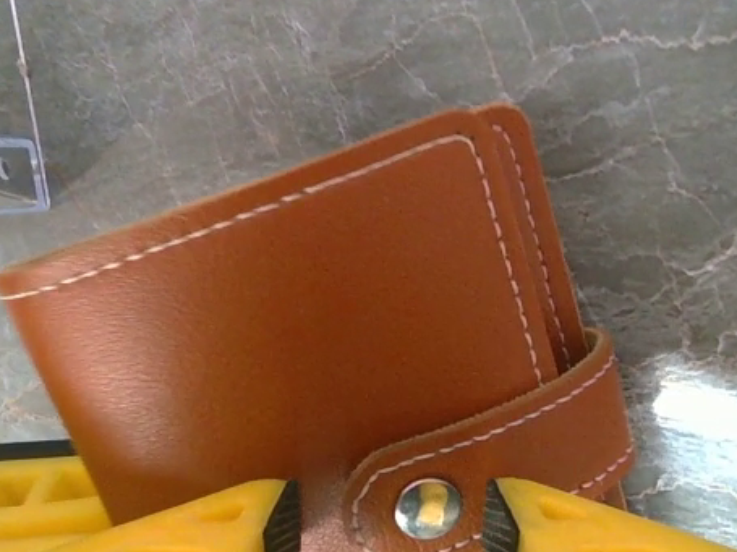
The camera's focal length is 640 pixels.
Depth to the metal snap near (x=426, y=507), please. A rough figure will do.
9 cm.
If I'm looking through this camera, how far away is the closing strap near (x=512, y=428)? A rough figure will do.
9 cm.
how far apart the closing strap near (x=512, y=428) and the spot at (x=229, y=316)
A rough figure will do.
4 cm.
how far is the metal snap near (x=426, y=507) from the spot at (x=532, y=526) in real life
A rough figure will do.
2 cm.
